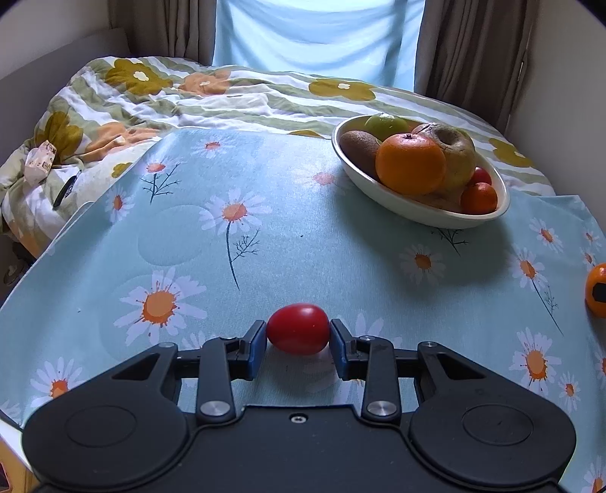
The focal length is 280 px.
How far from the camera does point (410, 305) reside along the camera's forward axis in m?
0.182

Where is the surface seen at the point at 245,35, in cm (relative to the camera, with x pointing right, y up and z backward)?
(-28.5, 123.7, -114.2)

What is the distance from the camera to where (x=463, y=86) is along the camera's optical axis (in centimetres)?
104.2

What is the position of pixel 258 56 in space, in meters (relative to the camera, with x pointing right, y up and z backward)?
(-0.221, 1.135, -1.236)

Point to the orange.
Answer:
[597, 290]

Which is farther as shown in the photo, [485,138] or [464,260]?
[485,138]

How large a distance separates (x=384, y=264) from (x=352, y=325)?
0.058m

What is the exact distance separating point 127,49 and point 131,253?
164.5cm

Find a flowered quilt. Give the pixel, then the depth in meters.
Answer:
(212, 95), 0.912 meters

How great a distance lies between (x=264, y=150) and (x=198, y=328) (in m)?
0.214

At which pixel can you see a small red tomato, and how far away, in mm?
(298, 328), 138 mm

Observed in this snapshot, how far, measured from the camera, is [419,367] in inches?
3.59

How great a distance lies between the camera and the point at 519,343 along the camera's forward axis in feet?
0.529

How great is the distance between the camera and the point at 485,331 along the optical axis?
0.555 ft

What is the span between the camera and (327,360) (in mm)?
157

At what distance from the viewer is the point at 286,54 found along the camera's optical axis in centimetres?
120.9

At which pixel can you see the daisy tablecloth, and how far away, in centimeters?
(265, 243), 21.1 centimeters

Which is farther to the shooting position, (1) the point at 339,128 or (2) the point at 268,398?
(1) the point at 339,128

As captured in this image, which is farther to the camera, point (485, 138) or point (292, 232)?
point (485, 138)

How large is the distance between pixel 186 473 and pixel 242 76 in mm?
1232

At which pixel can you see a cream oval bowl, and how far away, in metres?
(424, 207), 0.194 metres

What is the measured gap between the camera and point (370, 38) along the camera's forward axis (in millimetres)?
1081
